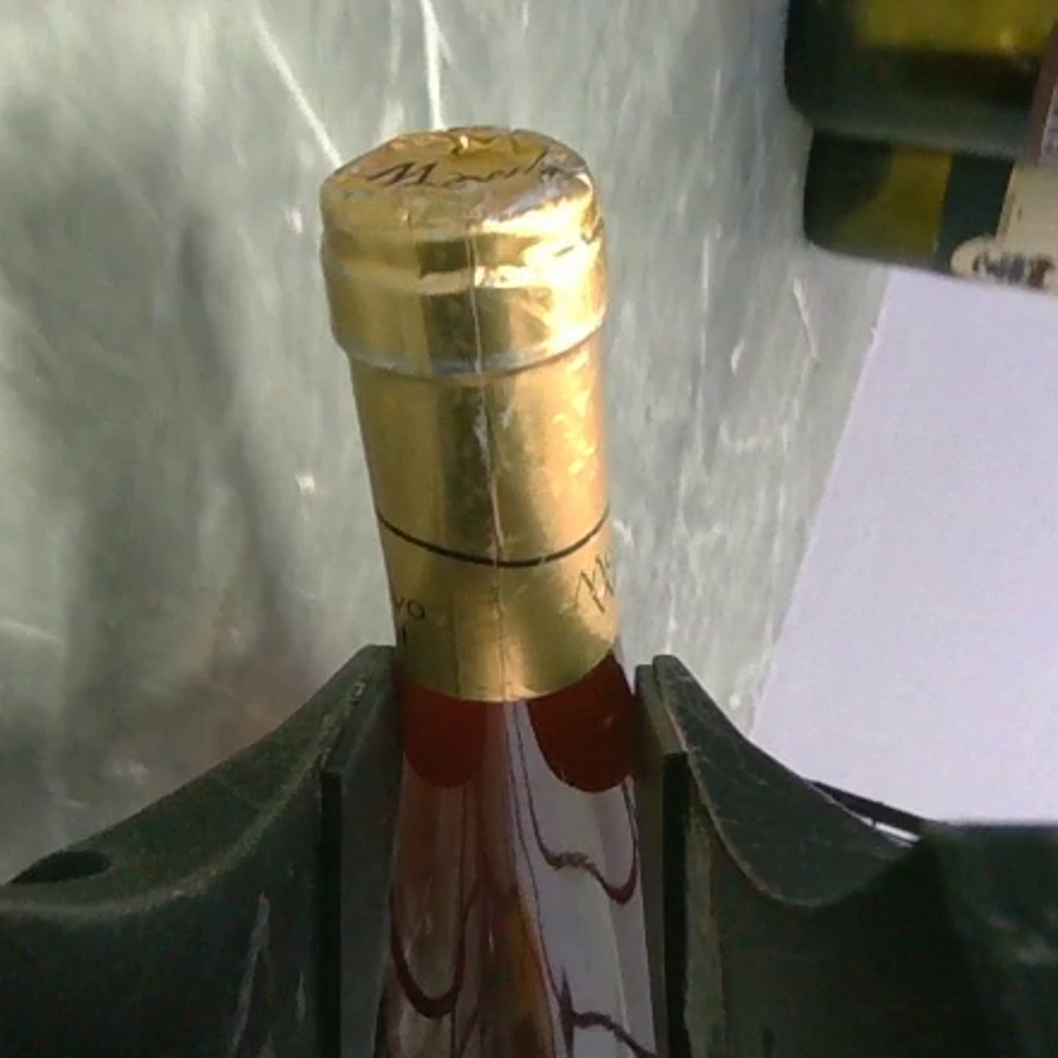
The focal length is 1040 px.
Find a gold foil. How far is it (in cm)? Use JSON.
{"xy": [464, 214], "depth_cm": 9.8}
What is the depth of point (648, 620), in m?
0.343
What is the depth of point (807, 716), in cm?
59.5
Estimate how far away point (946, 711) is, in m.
0.574
